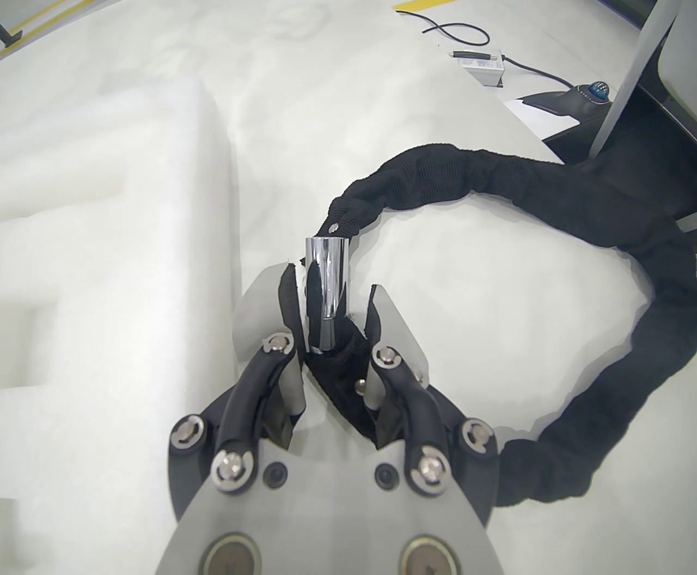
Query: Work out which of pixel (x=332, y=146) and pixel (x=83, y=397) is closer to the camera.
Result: pixel (x=83, y=397)
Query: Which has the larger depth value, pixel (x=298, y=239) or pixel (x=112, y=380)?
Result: pixel (x=298, y=239)
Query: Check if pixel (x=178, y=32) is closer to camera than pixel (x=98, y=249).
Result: no
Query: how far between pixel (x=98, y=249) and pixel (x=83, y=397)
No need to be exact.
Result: 69 millimetres
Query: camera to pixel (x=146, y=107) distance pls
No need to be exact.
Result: 146 millimetres
